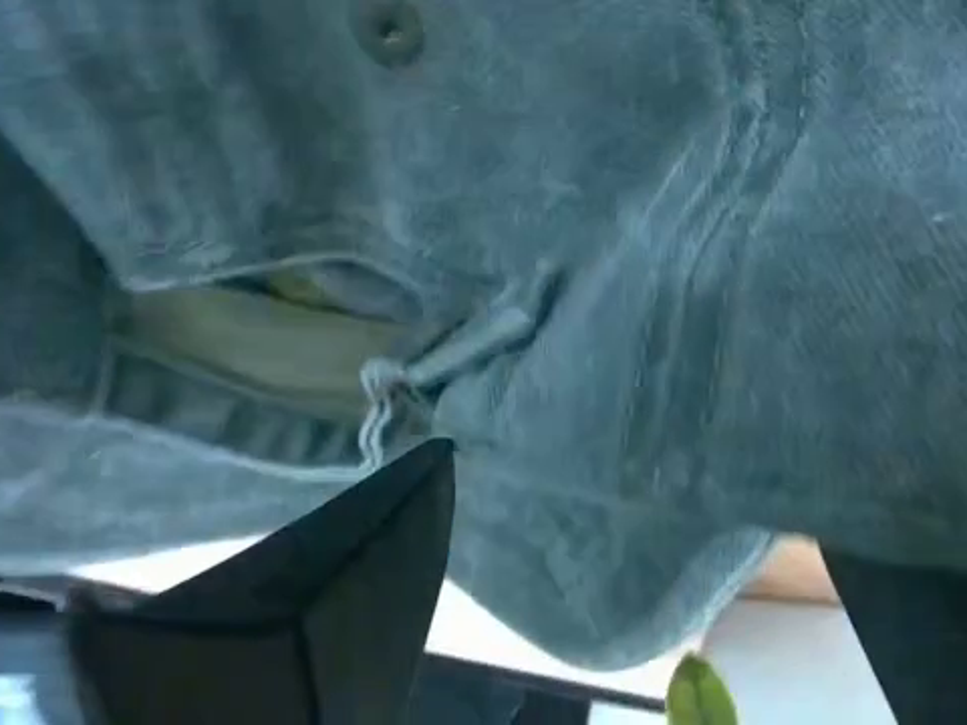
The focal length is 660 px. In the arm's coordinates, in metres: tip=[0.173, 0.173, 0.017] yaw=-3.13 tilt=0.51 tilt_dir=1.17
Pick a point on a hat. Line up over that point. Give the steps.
Hat: at (786, 303)
Spot straight below the gripper: (646, 472)
Gap right in the image ≈ 0.015 m
Gap up in the image ≈ 0.034 m
Image right, in the arm's axes = (cos(yaw), sin(yaw)) = (cos(-3.13), sin(-3.13)) = (-1.000, -0.012)
Image up, in the arm's axes = (-sin(yaw), cos(yaw)) = (0.012, -1.000)
Move = gap right × image right + gap up × image up = 0.015 × (-1.000, -0.012) + 0.034 × (0.012, -1.000) = (-0.015, -0.034) m
Target = tip + move = (0.173, 0.173) + (-0.015, -0.034) = (0.158, 0.139) m
Length of the move = √((-0.015)² + (-0.034)²) = 0.037 m
Lined up already (within 0.02 m)? 0.037 ≥ 0.02, so no
